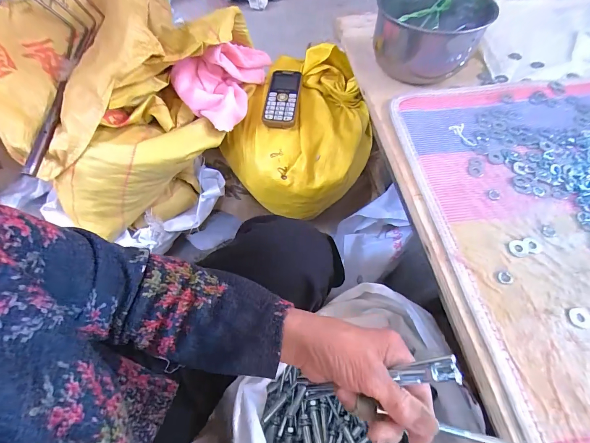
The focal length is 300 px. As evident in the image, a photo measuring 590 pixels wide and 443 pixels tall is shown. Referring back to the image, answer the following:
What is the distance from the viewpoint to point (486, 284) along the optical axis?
311 mm

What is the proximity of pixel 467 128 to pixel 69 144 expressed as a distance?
574 millimetres

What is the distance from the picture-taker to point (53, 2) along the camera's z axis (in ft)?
1.570

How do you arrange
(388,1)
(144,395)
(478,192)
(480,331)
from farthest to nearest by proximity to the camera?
1. (388,1)
2. (478,192)
3. (144,395)
4. (480,331)

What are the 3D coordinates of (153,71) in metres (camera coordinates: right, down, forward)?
(-0.216, -0.230, 0.444)

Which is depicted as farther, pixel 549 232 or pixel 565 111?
pixel 565 111

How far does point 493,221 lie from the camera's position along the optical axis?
0.350 m

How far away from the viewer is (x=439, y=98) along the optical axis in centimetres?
46.6

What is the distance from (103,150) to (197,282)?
0.922 ft

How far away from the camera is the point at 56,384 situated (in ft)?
0.673

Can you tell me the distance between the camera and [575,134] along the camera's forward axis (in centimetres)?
42.4

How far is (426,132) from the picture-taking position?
421 millimetres

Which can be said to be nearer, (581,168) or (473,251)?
(473,251)

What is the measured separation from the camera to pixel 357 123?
563mm

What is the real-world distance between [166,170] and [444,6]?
55.4 centimetres

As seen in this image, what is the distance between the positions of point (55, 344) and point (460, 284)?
1.166ft

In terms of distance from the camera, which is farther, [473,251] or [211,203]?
[211,203]

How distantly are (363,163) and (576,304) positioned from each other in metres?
0.340

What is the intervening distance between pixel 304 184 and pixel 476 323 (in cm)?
31.2

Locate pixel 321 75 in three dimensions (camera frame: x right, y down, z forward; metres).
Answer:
(0.051, -0.280, 0.568)

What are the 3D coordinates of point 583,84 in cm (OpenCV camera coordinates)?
(46.7, -22.2, 49.3)

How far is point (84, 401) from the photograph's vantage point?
8.66 inches

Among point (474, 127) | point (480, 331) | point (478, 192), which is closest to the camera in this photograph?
point (480, 331)
